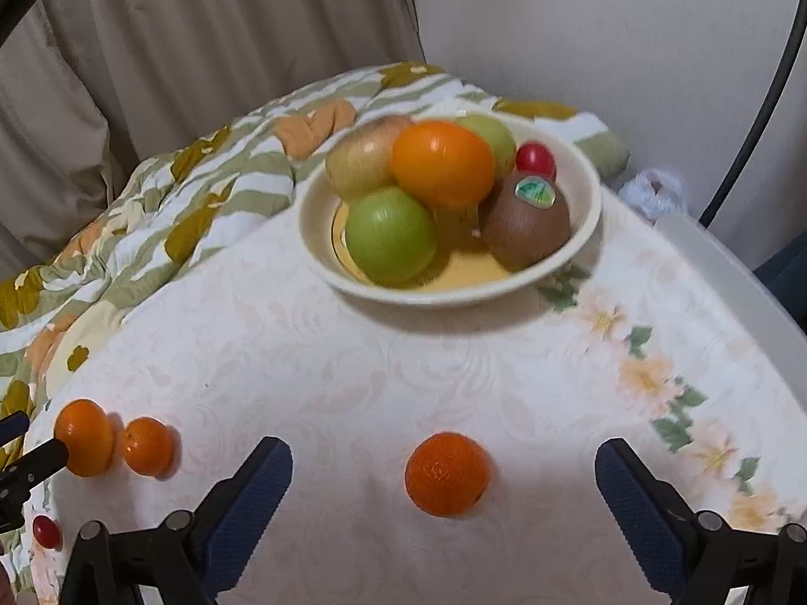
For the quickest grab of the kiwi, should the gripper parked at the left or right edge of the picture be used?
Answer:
Right.
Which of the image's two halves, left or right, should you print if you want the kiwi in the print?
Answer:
Right.
